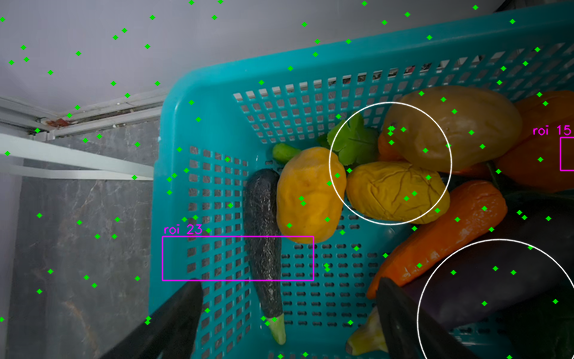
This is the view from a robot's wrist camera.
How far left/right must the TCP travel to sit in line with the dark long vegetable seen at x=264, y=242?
Left by 23 mm.

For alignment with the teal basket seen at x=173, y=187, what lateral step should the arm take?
Left by 81 mm.

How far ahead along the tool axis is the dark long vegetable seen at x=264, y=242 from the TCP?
82 mm.

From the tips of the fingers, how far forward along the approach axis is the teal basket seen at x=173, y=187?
63 mm.

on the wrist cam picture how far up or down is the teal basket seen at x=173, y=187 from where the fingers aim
Up by 14 mm.

